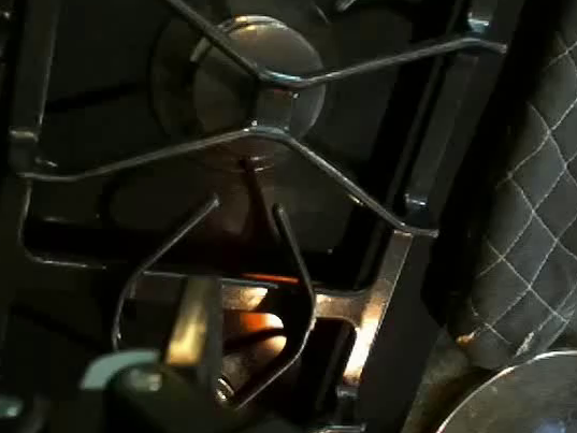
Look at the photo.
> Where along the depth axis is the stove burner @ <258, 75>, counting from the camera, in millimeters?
361
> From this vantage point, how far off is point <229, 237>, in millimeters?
436
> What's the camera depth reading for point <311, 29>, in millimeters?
393
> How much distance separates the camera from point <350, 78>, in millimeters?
417
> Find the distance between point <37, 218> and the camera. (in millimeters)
392
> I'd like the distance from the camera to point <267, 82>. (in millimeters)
363
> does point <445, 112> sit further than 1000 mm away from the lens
Nope
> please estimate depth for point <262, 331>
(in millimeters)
457
